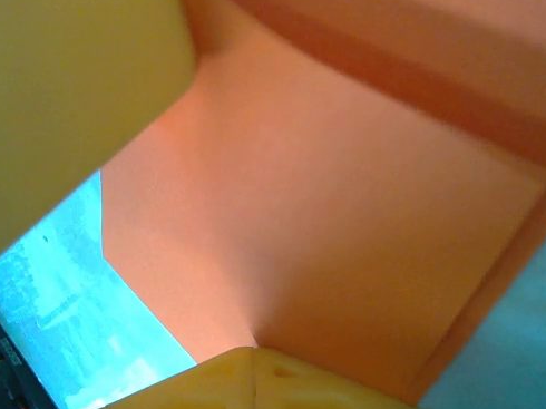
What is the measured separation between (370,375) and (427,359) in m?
0.012

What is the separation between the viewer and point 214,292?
0.100m

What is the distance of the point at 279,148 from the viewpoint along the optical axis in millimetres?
70

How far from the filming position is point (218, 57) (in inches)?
2.86

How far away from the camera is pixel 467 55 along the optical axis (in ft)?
0.154

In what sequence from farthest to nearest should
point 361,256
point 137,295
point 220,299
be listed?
point 137,295 > point 220,299 > point 361,256

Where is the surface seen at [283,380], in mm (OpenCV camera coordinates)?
(2, 30, 75)

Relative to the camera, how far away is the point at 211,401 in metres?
0.069

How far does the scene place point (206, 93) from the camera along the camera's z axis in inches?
3.06

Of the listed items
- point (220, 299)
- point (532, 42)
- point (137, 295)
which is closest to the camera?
point (532, 42)

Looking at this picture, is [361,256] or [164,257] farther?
[164,257]

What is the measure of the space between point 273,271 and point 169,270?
4.0 centimetres

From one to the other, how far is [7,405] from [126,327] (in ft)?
1.002

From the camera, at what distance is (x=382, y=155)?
0.191 ft

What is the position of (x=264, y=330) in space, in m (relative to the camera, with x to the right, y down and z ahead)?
(-0.002, 0.026, 0.090)

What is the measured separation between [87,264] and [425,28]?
0.145m

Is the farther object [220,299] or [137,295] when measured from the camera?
[137,295]

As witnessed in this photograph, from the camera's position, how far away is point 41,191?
0.045 meters

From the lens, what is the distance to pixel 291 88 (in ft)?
0.212

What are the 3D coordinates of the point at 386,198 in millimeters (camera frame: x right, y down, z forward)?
(15, -1, 60)

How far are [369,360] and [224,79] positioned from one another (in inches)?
2.06

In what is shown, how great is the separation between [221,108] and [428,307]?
0.046m

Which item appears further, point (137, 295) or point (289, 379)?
point (137, 295)
